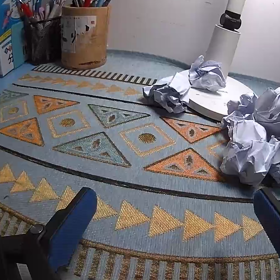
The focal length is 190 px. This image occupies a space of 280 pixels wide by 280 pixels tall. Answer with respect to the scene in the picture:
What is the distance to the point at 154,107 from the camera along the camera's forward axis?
0.839 feet

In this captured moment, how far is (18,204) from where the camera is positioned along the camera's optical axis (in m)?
0.14

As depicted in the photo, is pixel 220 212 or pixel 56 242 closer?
pixel 56 242

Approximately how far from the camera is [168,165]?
7.27 inches

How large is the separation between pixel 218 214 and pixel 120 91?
0.716 ft

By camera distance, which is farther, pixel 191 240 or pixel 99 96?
pixel 99 96

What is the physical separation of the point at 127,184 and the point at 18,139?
0.471 ft

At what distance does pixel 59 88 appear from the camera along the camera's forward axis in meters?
0.28

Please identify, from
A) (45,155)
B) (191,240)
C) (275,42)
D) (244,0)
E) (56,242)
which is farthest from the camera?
(275,42)

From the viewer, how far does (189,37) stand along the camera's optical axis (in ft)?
1.08

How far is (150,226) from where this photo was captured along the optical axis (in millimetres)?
138

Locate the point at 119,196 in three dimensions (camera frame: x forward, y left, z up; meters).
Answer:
(0.157, 0.019, -0.048)

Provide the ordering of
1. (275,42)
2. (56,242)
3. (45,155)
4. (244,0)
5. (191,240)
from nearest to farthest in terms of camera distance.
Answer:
(56,242)
(191,240)
(45,155)
(244,0)
(275,42)

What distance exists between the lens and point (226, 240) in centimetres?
12.8

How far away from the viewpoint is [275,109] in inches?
5.93

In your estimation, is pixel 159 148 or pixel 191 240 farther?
pixel 159 148

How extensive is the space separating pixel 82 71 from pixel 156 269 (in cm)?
32.4

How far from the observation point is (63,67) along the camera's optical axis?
336 mm

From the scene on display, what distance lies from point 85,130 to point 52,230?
0.15m

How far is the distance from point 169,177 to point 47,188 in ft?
0.38

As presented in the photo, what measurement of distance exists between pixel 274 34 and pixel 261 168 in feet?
1.05

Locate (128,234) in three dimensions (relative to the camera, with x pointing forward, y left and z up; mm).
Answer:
(132, 11, -72)

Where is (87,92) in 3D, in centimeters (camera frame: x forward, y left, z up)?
(27.4, 8.1, 7.1)
